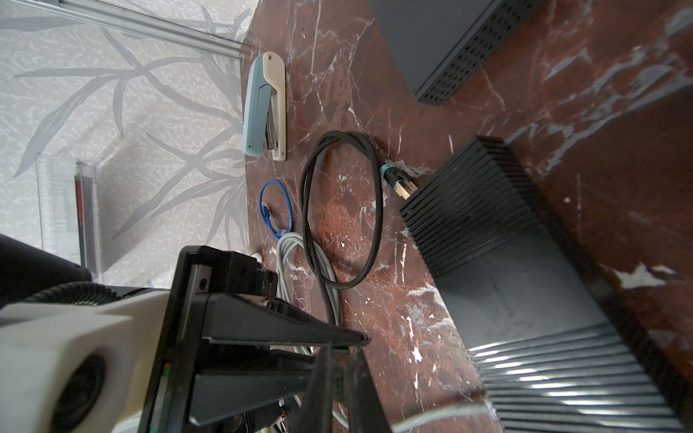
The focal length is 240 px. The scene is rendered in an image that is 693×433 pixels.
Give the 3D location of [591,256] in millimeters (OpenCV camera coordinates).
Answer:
(116, 16, 111)

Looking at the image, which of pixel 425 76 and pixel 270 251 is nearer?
pixel 425 76

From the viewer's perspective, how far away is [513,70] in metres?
0.131

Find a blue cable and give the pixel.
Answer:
(275, 210)

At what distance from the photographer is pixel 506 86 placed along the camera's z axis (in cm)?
13.5

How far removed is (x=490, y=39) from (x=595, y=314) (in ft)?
0.429

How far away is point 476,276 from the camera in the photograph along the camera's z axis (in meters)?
0.129

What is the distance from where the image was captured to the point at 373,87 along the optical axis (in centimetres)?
22.4

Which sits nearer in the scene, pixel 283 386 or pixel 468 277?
pixel 283 386

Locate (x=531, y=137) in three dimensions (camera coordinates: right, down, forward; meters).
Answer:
(0.101, -0.040, 0.127)

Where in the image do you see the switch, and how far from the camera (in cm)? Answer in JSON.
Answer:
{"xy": [506, 244], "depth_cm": 11.6}

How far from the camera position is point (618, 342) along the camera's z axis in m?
0.088

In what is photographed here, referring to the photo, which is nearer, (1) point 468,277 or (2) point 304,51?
(1) point 468,277

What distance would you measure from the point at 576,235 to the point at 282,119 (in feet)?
1.265

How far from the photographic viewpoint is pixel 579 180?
113 mm

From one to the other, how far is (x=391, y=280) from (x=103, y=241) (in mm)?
707

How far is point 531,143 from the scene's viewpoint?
0.416 ft

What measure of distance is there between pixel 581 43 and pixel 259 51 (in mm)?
538

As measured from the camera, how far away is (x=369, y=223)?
24.3cm
